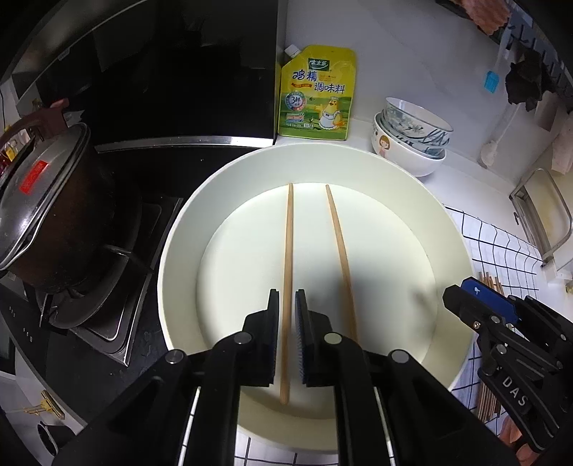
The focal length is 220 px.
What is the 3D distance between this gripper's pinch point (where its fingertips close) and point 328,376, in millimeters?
67

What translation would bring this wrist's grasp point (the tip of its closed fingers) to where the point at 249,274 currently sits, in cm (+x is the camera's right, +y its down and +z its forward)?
(-3.5, -0.3, 7.7)

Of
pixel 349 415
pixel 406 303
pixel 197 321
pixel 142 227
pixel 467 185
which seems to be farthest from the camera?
pixel 467 185

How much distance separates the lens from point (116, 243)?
183mm

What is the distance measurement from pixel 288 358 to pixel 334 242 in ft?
0.417

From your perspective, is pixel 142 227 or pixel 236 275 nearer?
pixel 236 275

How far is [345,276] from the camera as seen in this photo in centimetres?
21.3

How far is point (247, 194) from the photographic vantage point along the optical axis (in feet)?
0.794

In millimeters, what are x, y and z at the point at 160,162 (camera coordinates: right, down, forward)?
(-219, -136, 322)

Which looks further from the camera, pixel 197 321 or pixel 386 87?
pixel 386 87

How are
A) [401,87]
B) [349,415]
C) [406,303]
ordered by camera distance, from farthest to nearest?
[401,87] > [406,303] > [349,415]

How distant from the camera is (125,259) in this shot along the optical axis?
18.0 centimetres

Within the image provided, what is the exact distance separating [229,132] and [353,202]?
9.47 inches

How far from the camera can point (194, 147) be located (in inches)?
13.52

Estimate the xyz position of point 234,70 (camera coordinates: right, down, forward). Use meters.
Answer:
(-0.073, -0.241, 0.237)

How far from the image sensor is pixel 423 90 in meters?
0.267

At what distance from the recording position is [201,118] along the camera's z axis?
0.311 m

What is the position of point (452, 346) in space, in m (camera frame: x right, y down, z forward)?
(0.156, 0.100, 0.144)

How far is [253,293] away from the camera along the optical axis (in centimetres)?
19.9

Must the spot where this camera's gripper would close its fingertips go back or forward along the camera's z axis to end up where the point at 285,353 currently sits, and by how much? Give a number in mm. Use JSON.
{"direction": "forward", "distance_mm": 41}

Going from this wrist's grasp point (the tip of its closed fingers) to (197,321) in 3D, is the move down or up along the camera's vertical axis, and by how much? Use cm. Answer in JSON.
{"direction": "down", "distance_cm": 3.8}

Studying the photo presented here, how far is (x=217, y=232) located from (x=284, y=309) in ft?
0.351

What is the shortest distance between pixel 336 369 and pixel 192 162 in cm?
35.3

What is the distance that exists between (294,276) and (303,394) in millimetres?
112

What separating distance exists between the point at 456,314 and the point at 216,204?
0.229 meters

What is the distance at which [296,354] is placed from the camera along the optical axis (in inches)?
6.78

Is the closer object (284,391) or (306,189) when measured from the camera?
(284,391)
